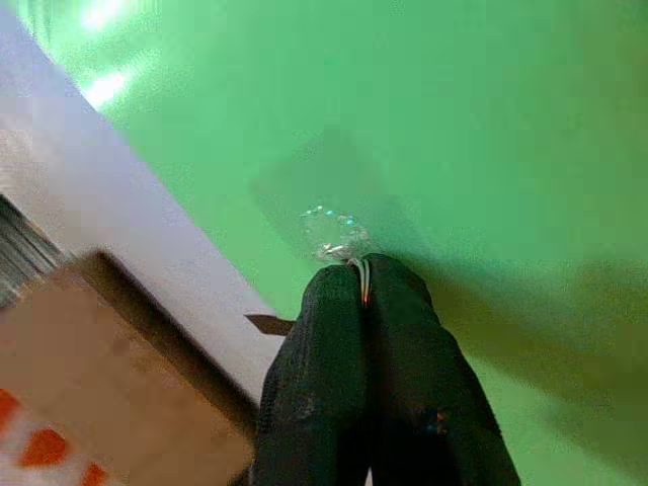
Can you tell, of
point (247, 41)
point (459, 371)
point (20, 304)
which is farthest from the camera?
point (20, 304)

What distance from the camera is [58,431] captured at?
0.544m

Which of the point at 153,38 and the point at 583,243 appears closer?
the point at 583,243

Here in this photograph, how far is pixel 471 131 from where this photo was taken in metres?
0.070

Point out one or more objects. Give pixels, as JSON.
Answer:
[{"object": "small clear hook", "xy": [333, 231]}, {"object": "keys", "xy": [363, 282]}]

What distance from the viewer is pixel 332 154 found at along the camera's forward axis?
3.59 inches

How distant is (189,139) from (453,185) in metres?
0.074

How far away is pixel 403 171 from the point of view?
0.083 metres

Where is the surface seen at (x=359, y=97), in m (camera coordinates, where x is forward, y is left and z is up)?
(0.080, -0.007, 0.027)

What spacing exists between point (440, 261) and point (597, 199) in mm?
34

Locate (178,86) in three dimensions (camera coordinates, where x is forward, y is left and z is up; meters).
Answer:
(0.105, 0.037, 0.039)

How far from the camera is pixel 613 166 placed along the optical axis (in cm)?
6.2

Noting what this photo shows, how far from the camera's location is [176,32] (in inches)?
3.73

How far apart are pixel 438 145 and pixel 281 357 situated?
0.047m

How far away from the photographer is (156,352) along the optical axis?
552mm

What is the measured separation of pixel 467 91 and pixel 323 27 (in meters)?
0.029

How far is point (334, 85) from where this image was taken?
3.20 inches
